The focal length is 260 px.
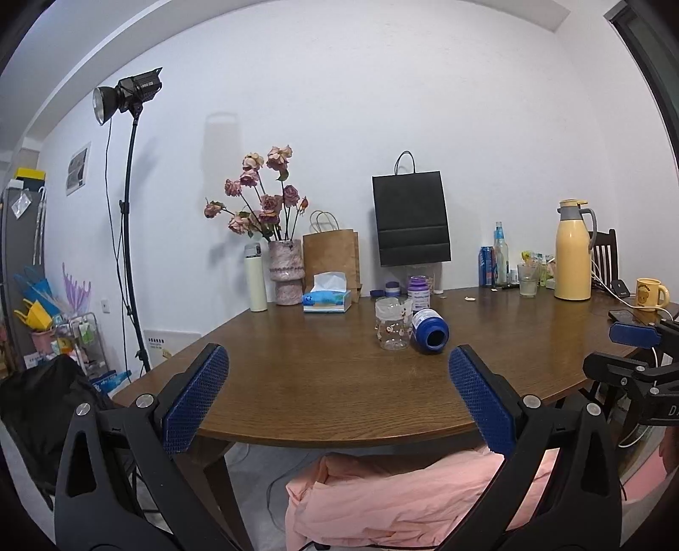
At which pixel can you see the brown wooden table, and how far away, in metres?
[296, 381], 0.373 metres

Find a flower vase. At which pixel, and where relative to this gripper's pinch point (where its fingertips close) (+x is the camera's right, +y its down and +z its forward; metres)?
[288,276], offset (-0.176, -0.008, 0.791)

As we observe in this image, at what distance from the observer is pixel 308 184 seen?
3.301ft

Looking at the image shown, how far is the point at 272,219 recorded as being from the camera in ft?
2.770

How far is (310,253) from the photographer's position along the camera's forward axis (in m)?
0.983

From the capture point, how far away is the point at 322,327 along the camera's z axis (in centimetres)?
64.5

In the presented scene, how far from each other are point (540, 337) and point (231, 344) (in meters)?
0.663

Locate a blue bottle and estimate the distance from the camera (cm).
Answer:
(430,329), 41.7 cm

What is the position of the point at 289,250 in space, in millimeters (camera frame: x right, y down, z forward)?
(-171, -68, 917)

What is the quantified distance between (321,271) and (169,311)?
0.818 metres

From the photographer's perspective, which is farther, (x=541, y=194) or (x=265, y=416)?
(x=541, y=194)

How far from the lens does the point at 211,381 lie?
91 mm

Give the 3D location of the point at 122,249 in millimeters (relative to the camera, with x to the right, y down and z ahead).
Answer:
(-1205, -112, 1092)

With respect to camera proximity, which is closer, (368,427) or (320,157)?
(368,427)

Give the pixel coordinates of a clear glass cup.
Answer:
[392, 324]

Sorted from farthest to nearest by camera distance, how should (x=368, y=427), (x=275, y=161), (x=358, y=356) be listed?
(x=275, y=161)
(x=358, y=356)
(x=368, y=427)

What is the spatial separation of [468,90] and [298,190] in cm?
95.7

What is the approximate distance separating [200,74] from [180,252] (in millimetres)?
999

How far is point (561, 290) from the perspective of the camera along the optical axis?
593 mm

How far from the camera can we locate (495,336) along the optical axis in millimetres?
450

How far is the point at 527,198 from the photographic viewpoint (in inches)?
37.02
